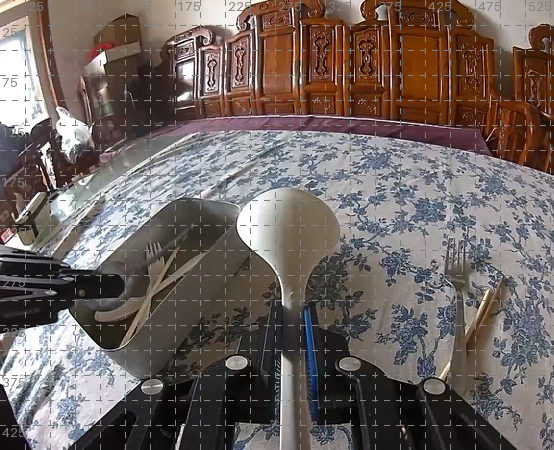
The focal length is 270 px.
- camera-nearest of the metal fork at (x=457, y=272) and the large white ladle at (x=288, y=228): The large white ladle
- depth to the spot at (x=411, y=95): 999 mm
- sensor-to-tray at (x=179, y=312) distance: 221 mm
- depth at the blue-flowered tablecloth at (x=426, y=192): 373 mm
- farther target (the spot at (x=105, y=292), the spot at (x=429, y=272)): The spot at (x=429, y=272)
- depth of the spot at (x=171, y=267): 318 mm
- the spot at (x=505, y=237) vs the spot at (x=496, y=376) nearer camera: The spot at (x=496, y=376)
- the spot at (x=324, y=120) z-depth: 1133 mm
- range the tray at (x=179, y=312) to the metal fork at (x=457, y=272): 282 mm
